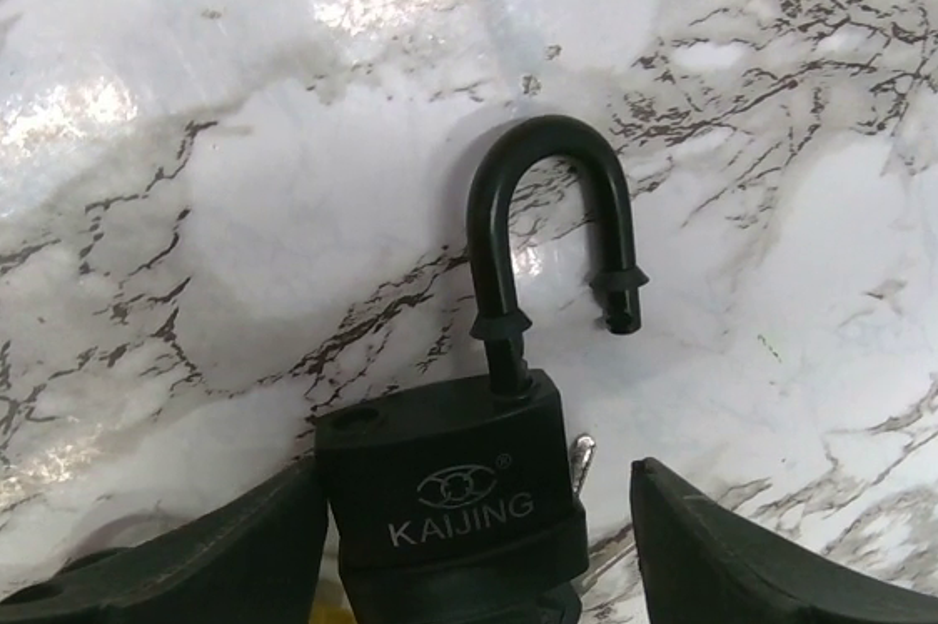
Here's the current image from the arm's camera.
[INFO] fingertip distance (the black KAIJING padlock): 16 mm
